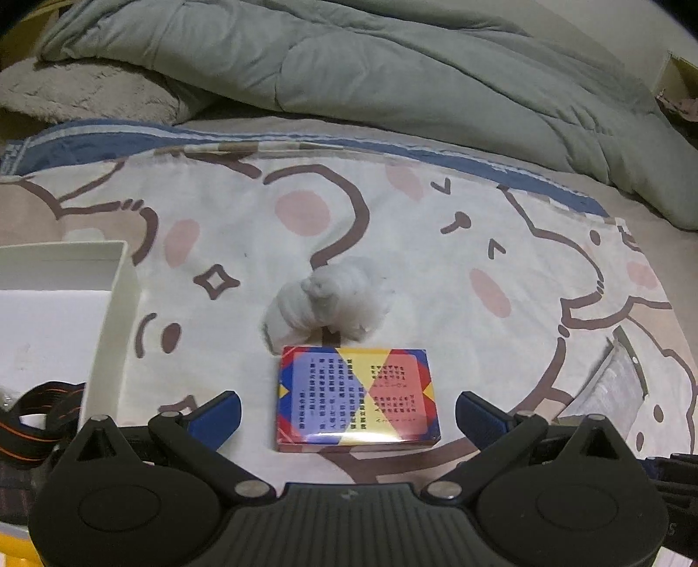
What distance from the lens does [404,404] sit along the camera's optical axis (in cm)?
18.0

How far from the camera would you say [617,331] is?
0.242 meters

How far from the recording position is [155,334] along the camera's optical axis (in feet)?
0.645

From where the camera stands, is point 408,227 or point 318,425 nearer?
point 318,425

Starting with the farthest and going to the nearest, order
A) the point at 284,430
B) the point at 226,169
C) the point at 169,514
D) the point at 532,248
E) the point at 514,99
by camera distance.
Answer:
the point at 514,99, the point at 532,248, the point at 226,169, the point at 284,430, the point at 169,514

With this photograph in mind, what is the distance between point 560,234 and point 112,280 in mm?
460

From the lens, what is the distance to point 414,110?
16.21 inches

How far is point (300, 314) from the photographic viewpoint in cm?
19.3

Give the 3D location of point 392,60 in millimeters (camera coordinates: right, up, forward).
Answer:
(69, 404, 389)

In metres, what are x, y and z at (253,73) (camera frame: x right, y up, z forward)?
(-0.134, 0.343, 0.347)

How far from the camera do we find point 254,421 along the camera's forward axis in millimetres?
177

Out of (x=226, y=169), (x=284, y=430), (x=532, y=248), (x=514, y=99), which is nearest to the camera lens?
(x=284, y=430)

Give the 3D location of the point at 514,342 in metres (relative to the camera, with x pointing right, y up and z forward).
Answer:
(0.132, -0.018, 0.235)

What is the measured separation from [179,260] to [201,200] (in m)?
0.066

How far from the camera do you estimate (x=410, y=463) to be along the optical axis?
17.3 cm

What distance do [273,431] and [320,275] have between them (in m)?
0.093

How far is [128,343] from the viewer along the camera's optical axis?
188 millimetres

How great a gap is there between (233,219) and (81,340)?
0.515 feet

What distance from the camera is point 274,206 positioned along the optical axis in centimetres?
25.9

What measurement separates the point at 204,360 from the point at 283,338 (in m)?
0.054

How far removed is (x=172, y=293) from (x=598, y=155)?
2.582ft

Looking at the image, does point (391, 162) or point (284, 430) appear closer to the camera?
point (284, 430)

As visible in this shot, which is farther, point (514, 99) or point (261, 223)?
point (514, 99)
